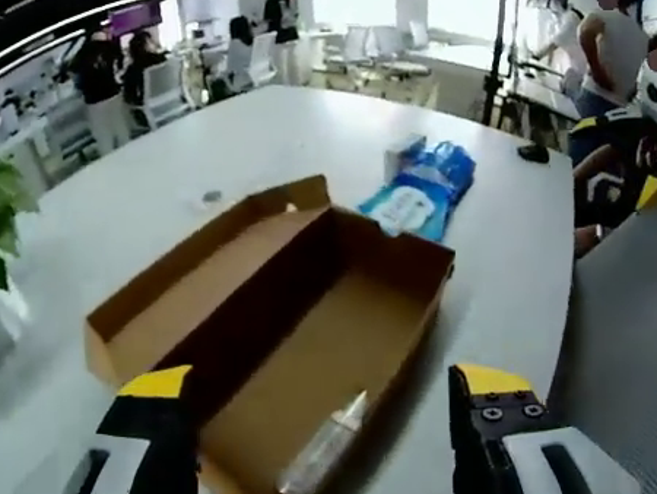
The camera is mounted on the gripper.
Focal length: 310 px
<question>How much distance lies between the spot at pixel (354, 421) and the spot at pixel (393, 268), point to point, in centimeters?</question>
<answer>approx 17.8 cm</answer>
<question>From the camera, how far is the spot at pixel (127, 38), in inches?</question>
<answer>Depth: 81.6 in.</answer>
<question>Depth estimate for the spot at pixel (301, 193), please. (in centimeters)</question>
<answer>The depth is 38.1 cm.</answer>
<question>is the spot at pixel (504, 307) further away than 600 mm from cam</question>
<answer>No</answer>
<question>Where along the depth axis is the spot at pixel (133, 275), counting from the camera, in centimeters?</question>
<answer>The camera is 40.1 cm from the spot at pixel (133, 275).</answer>
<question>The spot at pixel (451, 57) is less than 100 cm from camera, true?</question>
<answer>No</answer>
